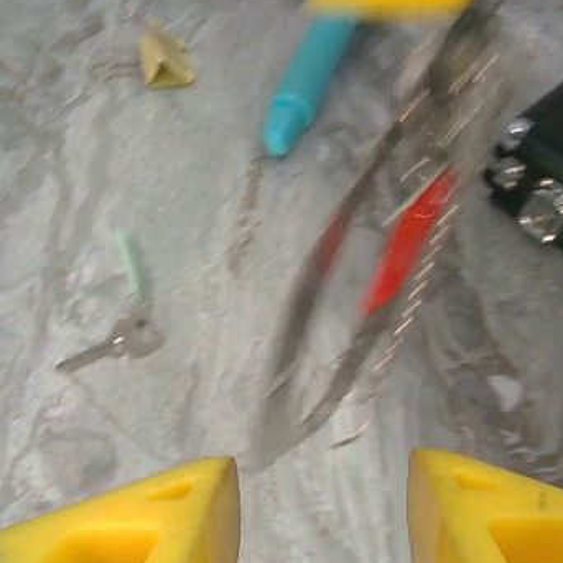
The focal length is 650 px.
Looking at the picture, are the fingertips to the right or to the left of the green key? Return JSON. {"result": "right"}
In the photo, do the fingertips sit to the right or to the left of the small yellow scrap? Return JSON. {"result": "right"}
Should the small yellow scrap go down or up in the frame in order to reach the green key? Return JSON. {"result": "down"}
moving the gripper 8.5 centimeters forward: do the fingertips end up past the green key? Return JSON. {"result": false}
